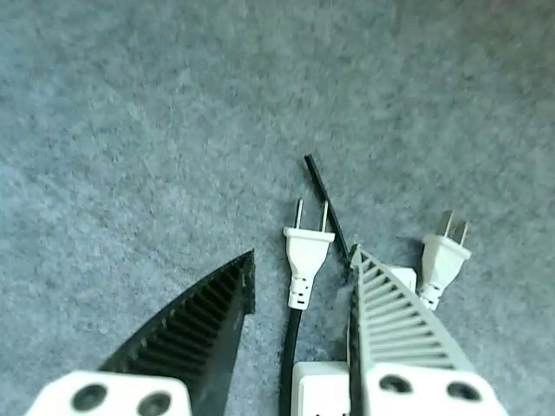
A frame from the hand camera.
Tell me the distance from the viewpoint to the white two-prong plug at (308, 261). I'd estimate 18.0 cm.
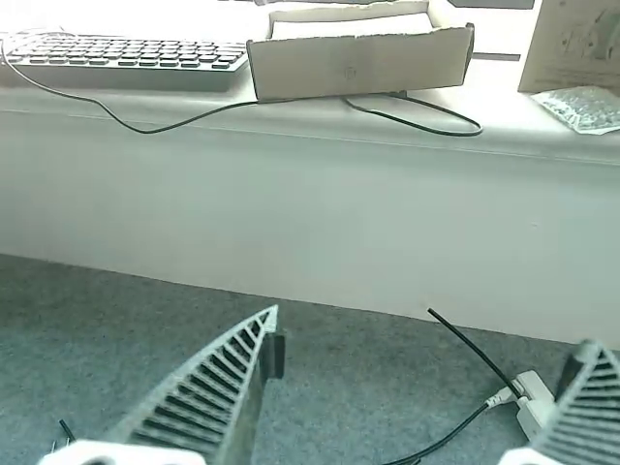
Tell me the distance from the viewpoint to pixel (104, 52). I'd estimate 43.5 cm.
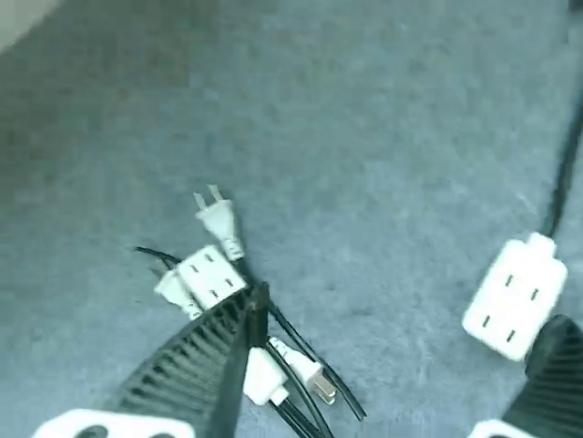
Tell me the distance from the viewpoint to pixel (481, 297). I'd estimate 22.5 cm.
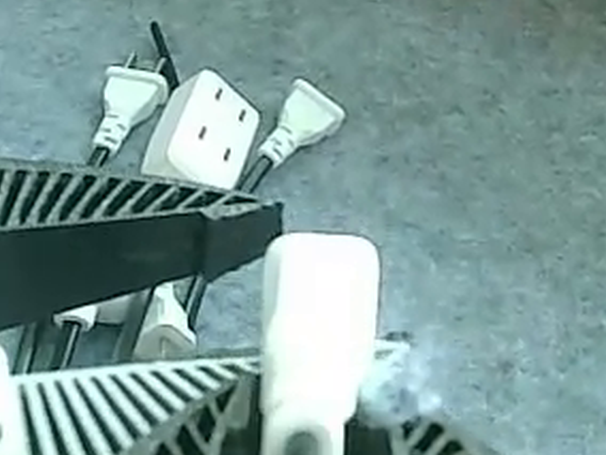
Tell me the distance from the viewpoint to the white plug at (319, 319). I'd estimate 12.3 cm.
